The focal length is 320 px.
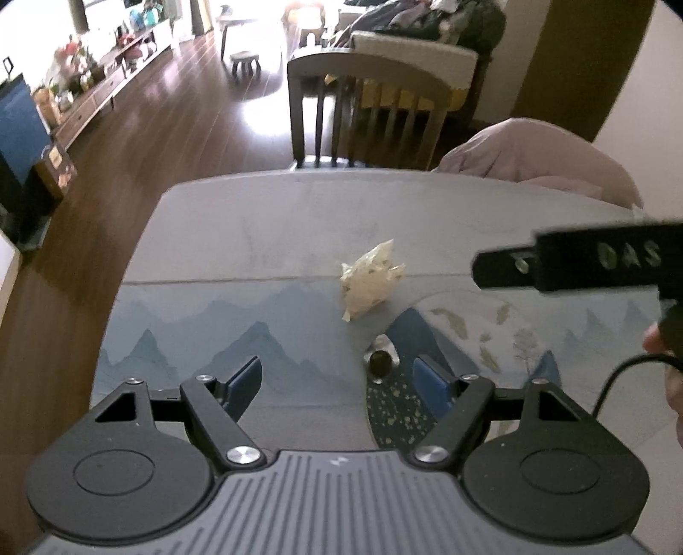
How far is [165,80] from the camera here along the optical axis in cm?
228.2

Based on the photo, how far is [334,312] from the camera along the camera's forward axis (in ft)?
1.123

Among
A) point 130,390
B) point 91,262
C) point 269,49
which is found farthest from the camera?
point 269,49

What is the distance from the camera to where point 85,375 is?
3.218 feet

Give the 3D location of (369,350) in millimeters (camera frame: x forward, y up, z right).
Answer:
(321, -65, 33)

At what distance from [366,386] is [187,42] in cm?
467.9

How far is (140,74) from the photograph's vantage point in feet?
7.817

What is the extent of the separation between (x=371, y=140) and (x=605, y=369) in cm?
169.1

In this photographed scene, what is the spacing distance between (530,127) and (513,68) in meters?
1.473

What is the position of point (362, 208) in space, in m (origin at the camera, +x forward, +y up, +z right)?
(0.418, 0.103, 0.033)

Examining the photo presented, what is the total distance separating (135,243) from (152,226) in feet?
3.816

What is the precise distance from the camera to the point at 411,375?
0.312 metres

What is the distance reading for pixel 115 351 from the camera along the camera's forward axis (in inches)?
11.82

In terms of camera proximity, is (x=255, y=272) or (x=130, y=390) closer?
(x=130, y=390)

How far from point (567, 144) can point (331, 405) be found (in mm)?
753

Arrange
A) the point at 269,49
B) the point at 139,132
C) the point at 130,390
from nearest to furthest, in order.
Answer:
1. the point at 130,390
2. the point at 139,132
3. the point at 269,49

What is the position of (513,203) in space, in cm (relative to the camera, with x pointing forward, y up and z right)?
(44.9, 13.3, 28.5)

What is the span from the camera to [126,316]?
0.323 metres

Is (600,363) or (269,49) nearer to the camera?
(600,363)

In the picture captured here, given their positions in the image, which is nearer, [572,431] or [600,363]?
[572,431]

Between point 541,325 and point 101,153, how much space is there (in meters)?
2.555

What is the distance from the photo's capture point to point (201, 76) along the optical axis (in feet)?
7.476

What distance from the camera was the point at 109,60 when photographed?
1726 millimetres
